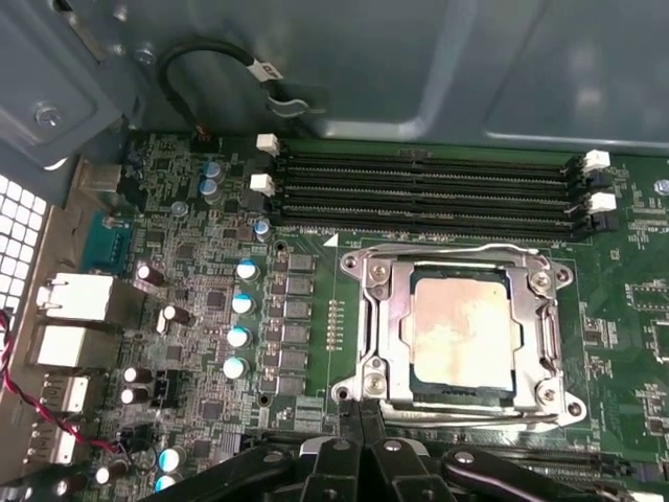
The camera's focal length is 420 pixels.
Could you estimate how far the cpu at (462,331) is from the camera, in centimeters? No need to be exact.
Close to 17 centimeters.
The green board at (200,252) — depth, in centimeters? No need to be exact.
19 centimeters.
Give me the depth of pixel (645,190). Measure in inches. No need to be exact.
8 inches, roughly.
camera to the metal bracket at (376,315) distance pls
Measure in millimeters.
174 millimeters, roughly.
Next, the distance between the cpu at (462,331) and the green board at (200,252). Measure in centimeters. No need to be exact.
Roughly 12 centimeters.
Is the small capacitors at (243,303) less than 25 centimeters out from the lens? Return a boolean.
true
